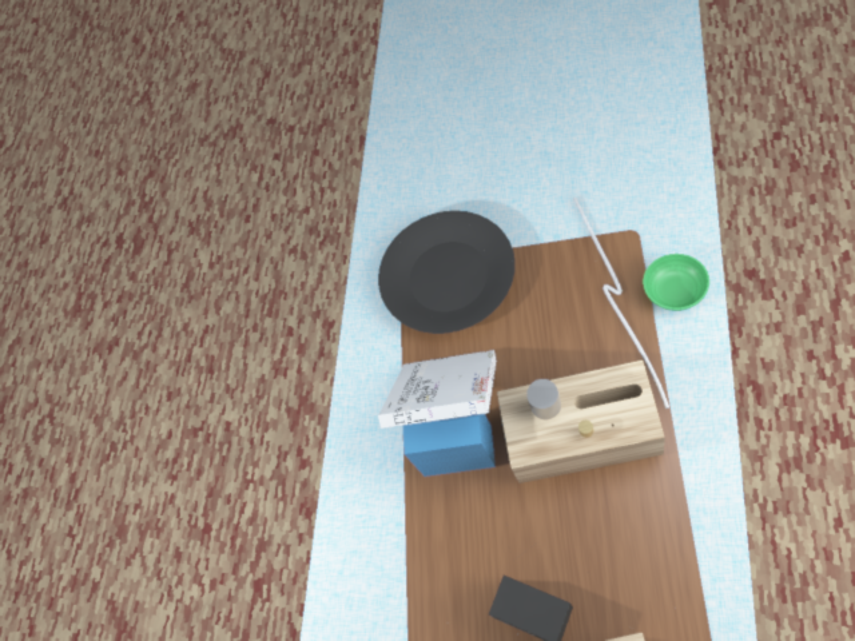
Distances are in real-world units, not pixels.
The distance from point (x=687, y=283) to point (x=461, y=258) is 34.8 cm.
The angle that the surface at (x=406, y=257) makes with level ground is 23°.
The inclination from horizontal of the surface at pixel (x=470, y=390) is 49°.
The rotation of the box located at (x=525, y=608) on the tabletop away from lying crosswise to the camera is 24°.
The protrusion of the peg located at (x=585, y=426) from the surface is 1.8 cm.
